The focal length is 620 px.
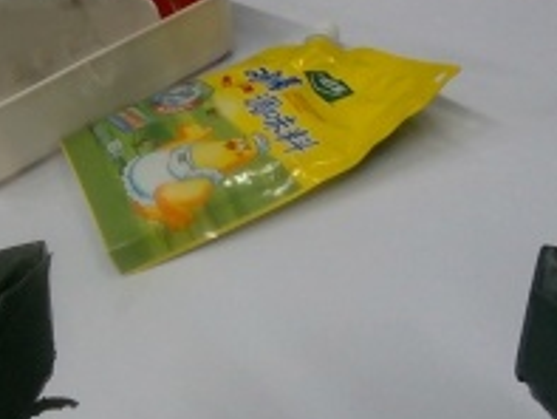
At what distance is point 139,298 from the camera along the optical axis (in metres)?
0.279

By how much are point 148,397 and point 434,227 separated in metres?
0.147

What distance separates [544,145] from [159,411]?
0.742ft

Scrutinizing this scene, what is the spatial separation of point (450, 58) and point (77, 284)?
0.862 ft

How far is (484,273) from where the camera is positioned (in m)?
0.262

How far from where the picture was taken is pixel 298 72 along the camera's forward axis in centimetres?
37.9

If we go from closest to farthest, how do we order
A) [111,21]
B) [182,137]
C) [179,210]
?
[179,210], [182,137], [111,21]

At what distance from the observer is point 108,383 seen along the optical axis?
9.63 inches

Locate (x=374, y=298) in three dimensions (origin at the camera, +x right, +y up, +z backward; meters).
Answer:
(0.040, -0.038, -0.260)

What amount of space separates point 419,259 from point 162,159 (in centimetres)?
14.2

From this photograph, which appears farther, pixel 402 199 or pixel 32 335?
pixel 402 199

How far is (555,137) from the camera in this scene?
32.3 cm

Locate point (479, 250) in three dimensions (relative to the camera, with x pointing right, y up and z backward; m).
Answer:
(0.086, -0.018, -0.272)

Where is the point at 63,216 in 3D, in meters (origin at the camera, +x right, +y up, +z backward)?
(-0.121, -0.004, -0.335)

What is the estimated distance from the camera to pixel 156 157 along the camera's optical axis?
32.8 cm

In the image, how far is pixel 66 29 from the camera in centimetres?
39.9

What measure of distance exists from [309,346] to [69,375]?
0.103m

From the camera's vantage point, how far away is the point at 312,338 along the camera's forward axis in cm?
24.8

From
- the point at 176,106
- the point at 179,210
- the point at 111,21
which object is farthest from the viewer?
the point at 111,21

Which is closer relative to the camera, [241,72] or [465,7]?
[241,72]

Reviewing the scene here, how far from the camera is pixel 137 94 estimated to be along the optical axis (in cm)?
40.2

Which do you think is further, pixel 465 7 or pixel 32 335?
pixel 465 7

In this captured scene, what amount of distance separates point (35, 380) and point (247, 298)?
7.45 inches
